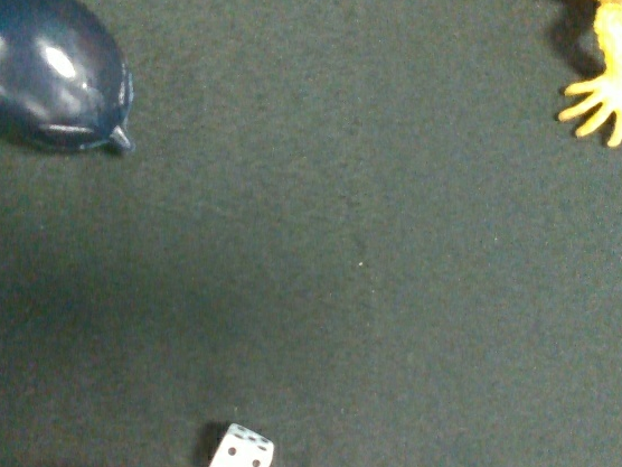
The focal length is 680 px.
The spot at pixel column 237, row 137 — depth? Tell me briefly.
About 23.0 cm.

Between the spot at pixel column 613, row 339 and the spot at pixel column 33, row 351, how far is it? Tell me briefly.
My estimate is 19.4 cm.

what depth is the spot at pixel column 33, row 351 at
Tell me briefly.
Maybe 22.9 cm.

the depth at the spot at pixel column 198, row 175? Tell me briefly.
About 23.0 cm.

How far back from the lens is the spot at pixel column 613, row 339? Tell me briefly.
Maybe 22.7 cm.

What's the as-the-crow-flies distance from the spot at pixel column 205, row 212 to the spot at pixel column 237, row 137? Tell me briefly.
Straight line: 2.8 cm.

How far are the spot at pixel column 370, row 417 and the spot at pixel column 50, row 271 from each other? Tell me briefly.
Straight line: 11.8 cm.

